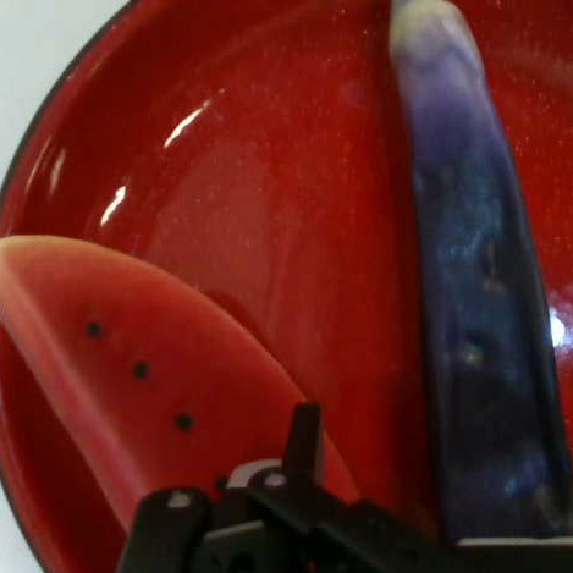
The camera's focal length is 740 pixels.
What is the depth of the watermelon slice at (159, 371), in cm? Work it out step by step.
True size ≈ 7.1 cm
Opposite edges: (81, 241), (222, 475)
Apparent size = sqrt((222 - 81)^2 + (475 - 241)^2) = 273 px
Depth = focal length * true size / apparent size = 740 * 7.1 / 273 = 19.2 cm
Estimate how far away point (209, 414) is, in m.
0.189
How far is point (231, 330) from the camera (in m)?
0.216
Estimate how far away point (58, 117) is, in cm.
21.9
